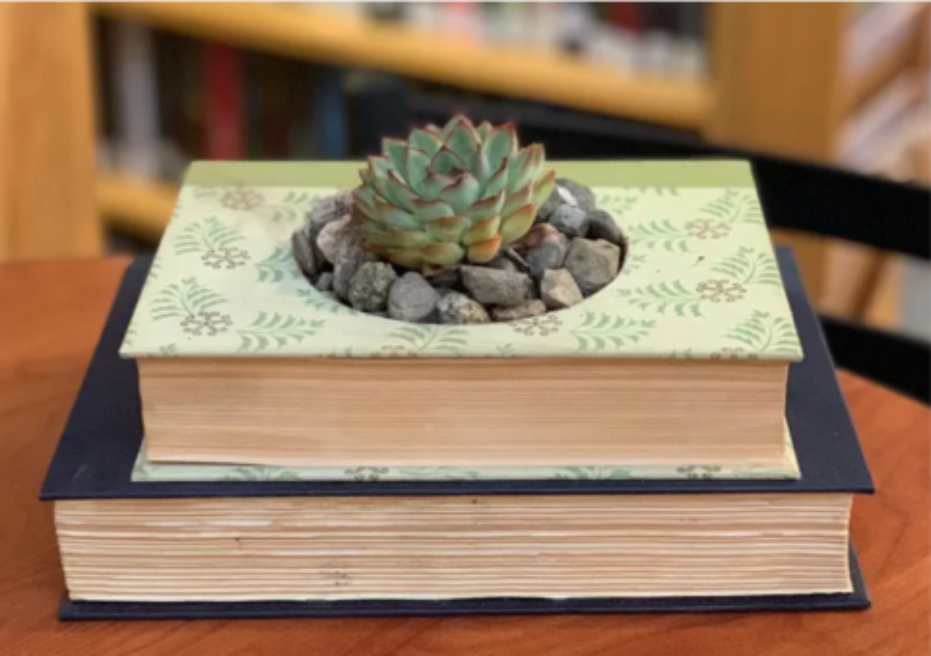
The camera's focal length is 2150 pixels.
[INFO] the large book @ (450, 521) depth value: 26.4 inches
[INFO] camera range to the point at (452, 532): 26.5 inches
[INFO] the point at (47, 559) camera distance: 27.9 inches
